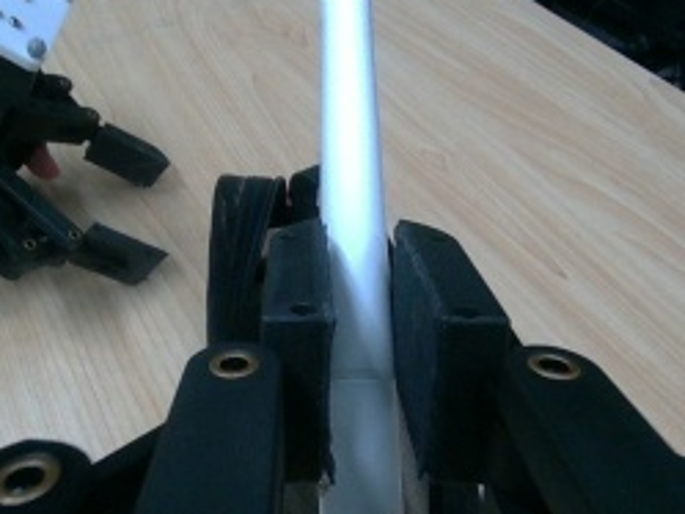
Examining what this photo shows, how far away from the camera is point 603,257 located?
32.1 cm

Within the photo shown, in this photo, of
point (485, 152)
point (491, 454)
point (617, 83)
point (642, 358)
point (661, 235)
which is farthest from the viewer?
point (617, 83)

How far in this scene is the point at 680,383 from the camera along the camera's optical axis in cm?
27.6

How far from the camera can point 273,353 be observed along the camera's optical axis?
0.075 metres

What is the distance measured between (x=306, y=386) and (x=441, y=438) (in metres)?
0.020

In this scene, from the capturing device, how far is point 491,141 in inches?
14.83

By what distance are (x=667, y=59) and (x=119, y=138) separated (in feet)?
5.061

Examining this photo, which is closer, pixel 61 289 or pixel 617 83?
pixel 61 289

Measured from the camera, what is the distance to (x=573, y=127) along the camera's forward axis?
39.1 cm

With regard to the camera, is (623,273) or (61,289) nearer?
(61,289)

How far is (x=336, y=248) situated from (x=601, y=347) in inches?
8.14

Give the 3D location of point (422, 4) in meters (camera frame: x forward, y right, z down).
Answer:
(0.485, 0.064, -0.205)

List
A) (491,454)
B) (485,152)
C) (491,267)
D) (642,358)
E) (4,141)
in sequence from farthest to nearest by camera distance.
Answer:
(485,152) > (491,267) > (642,358) > (4,141) > (491,454)

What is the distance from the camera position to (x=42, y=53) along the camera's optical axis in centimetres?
20.7

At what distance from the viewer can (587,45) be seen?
1.493 feet

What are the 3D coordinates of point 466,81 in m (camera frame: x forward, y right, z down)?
(0.417, 0.085, -0.122)

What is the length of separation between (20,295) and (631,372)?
0.288 meters

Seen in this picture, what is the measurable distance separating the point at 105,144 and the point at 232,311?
0.509 ft

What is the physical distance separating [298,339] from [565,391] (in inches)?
1.24

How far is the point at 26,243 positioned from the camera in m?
0.231

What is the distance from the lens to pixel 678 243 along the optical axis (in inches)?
13.01

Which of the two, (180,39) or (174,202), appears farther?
(180,39)

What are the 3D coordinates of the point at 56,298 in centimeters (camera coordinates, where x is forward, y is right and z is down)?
(28.2, -13.9, 2.0)
